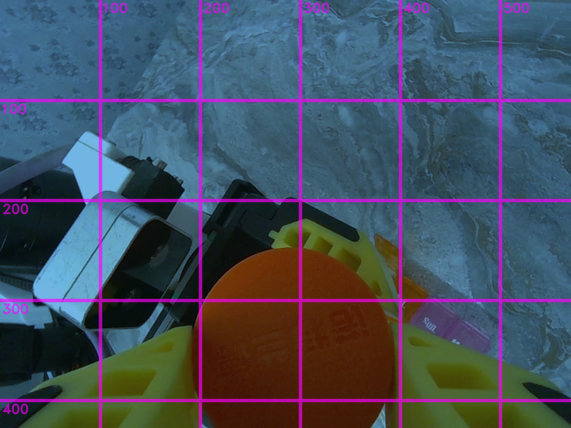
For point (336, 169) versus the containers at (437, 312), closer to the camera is the containers at (437, 312).
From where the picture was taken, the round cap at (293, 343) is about 0.080 m away.
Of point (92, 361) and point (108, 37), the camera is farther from point (108, 37).
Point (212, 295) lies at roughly 0.085 m from the camera.
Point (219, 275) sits 0.169 m from the camera.
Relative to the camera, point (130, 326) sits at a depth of 0.131 m.
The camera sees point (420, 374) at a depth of 0.066 m.
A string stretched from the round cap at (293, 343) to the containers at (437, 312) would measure 0.248 m.
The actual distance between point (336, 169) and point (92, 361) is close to 0.451 m.
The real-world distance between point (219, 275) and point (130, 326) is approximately 0.048 m.
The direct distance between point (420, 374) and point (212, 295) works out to 0.049 m.
